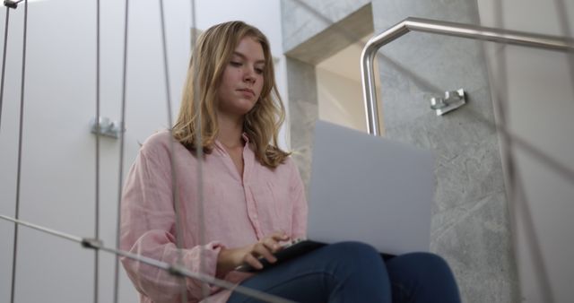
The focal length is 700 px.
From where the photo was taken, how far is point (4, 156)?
2.51 metres

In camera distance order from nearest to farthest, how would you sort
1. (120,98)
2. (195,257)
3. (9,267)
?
(195,257) < (9,267) < (120,98)

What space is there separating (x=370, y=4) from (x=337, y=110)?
951mm

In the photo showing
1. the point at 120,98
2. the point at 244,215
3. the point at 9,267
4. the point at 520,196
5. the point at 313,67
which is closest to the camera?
the point at 244,215

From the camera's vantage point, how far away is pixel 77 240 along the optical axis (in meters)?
0.82

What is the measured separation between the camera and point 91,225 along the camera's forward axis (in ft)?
8.82

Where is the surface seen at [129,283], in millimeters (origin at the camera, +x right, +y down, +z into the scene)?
(-594, 499, 2625)

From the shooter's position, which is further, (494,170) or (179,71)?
(179,71)

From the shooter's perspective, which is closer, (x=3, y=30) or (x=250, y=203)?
(x=250, y=203)

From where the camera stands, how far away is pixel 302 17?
3.46m

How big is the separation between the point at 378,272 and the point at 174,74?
2.37 m

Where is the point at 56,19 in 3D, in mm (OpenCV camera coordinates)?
(-936, -538, 2830)

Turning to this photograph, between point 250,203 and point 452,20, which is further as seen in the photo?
point 452,20

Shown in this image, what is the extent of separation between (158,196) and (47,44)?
194 cm

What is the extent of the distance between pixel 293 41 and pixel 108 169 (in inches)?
47.5

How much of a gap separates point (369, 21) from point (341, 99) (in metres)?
0.82

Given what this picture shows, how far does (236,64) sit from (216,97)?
7 cm

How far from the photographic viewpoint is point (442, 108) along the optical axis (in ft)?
7.94

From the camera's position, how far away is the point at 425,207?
102 cm

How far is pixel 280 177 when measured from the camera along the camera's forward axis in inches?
49.6

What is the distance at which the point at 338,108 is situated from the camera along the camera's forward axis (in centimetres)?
392

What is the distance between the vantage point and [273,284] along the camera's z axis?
904 mm

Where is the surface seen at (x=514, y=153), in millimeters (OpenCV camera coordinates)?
(639, 6, 1956)
